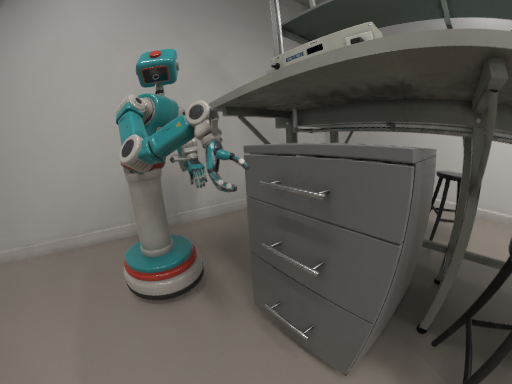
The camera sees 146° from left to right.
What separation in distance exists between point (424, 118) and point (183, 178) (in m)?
1.563

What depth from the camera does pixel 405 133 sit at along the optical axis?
1644mm

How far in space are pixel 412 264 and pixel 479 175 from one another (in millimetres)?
351

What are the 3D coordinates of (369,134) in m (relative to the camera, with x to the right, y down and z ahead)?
(1.311, -0.664, 2.005)

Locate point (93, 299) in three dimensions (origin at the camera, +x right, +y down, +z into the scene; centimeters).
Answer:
(-76.4, 50.5, 62.9)

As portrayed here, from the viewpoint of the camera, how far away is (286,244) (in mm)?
460

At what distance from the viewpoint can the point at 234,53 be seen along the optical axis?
158.0 centimetres

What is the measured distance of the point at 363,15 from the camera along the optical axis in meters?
0.528

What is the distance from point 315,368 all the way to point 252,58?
2.258 meters

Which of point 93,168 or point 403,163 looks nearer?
point 403,163

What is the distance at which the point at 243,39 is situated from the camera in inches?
62.80

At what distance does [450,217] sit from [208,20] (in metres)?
2.881

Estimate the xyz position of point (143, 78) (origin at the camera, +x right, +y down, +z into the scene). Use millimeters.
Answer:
(-408, -412, 569)

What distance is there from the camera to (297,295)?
0.455 metres

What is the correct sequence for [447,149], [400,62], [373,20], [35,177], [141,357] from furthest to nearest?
[447,149] > [35,177] > [373,20] > [141,357] > [400,62]

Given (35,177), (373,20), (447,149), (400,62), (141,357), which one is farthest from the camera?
(447,149)

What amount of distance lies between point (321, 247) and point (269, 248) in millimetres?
124

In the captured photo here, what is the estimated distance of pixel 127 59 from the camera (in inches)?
42.31

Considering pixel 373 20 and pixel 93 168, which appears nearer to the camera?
pixel 373 20

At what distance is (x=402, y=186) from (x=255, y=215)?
15.23 inches

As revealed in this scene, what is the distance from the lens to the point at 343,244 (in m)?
0.328

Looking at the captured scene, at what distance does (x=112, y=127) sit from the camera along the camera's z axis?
3.751ft

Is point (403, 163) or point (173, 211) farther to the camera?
point (173, 211)
